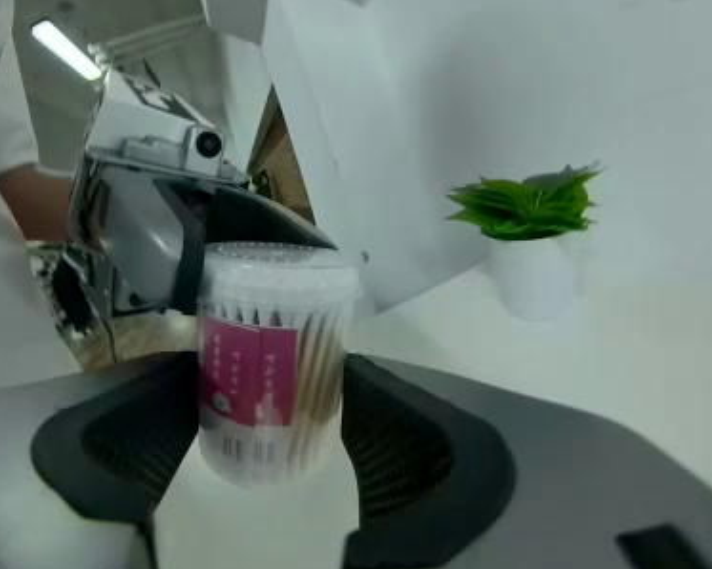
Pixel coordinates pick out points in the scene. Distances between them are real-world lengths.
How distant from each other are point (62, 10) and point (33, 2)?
30.3cm

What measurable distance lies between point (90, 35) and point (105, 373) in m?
4.01

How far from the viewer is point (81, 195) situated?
10.2 cm

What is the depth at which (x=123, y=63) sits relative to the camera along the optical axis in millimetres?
1877

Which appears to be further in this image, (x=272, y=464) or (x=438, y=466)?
(x=272, y=464)

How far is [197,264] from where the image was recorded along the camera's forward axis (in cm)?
7.1

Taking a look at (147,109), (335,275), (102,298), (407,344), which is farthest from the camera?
(407,344)

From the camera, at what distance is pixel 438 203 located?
26.29 inches

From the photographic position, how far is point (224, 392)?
0.08m

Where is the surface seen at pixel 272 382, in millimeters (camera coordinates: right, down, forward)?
(-23, 29, 81)

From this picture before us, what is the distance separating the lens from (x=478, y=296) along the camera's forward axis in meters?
0.40

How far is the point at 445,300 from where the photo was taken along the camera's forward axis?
415 mm

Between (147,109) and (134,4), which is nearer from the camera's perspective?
(147,109)

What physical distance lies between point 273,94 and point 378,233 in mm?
1107

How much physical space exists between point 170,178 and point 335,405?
0.440ft

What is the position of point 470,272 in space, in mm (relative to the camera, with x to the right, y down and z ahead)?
(179, -15, 465)

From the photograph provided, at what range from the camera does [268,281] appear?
0.07 m

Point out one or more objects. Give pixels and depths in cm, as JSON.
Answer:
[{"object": "cotton swab container", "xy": [275, 369], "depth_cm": 8.1}]
